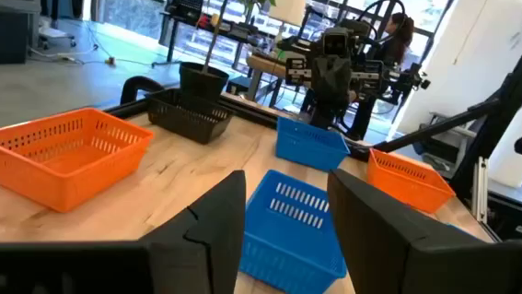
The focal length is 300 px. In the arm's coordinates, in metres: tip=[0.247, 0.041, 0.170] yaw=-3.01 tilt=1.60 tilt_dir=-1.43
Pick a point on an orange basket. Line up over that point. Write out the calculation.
Orange basket: pixel (58, 156)
Spot straight below the gripper: below the picture
Offset right in the picture ≈ -0.232 m
Offset up in the picture ≈ 0.258 m
Picture right, in the arm's axes = (cos(yaw), sin(yaw)) = (cos(-3.01), sin(-3.01)) = (-0.991, -0.131)
Picture up, in the arm's axes = (-sin(yaw), cos(yaw)) = (0.131, -0.991)
Move = offset right × picture right + offset up × picture up = -0.232 × (-0.991, -0.131) + 0.258 × (0.131, -0.991) = (0.264, -0.225) m
Goal = tip + move = (0.247, 0.041) + (0.264, -0.225) = (0.511, -0.184) m
Length of the move = √(0.264² + (-0.225)²) = 0.347 m
Already lined up (within 0.02 m)? 0.347 ≥ 0.02, so no
